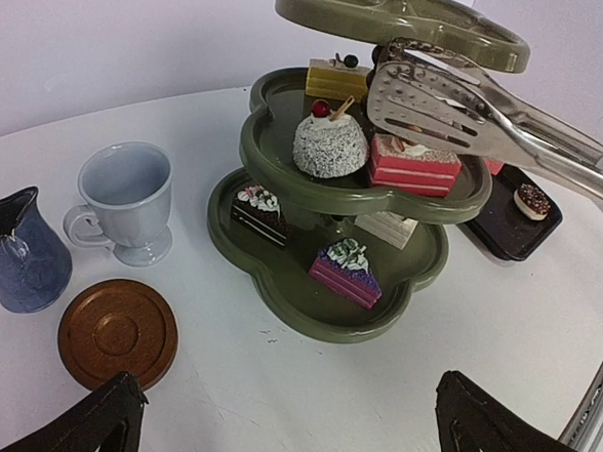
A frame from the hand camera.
**Hey, which is nearer the camera, the point at (x=32, y=327) or the point at (x=572, y=183)?**
point at (x=572, y=183)

**depth of the point at (x=204, y=77)
Use centimetres.**
56.6

**What's the depth of the point at (x=553, y=222) in this frame? Use centimetres.**
48.2

